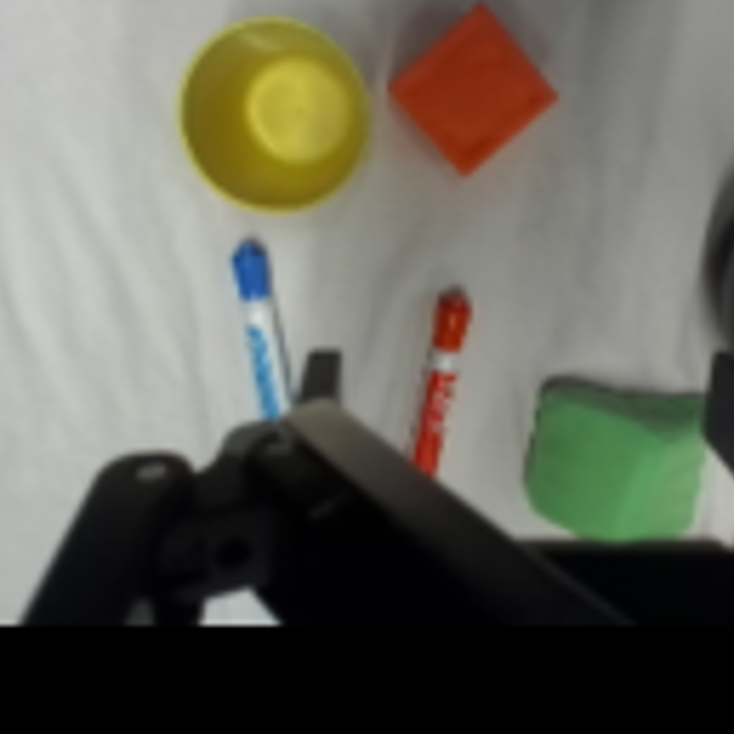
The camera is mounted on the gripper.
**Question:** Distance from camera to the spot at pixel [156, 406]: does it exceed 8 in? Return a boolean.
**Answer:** True

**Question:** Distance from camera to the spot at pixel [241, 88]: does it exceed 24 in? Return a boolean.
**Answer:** False

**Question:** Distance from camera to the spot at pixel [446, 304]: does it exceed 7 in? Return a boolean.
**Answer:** True

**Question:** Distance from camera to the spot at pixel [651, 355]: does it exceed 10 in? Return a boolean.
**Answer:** True

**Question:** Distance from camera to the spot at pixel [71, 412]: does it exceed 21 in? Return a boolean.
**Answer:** False

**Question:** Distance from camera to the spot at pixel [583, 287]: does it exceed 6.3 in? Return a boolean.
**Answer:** True

